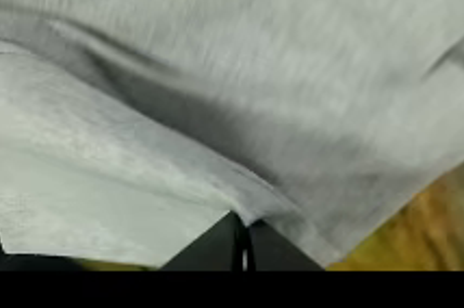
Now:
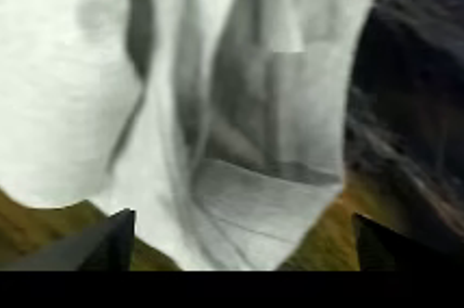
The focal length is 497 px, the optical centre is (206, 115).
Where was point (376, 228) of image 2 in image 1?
on the gripper
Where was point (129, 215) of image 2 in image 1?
on the gripper
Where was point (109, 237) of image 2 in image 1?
on the gripper
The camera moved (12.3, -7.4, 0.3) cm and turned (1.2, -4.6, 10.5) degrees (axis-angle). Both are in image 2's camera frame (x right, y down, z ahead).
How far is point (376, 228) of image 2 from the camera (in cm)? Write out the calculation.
Match in image 1: it moves with the camera, so can't triangulate
Estimated depth ~ 14.6 cm
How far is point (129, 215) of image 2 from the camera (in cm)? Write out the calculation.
Match in image 1: it moves with the camera, so can't triangulate
Estimated depth ~ 15.8 cm
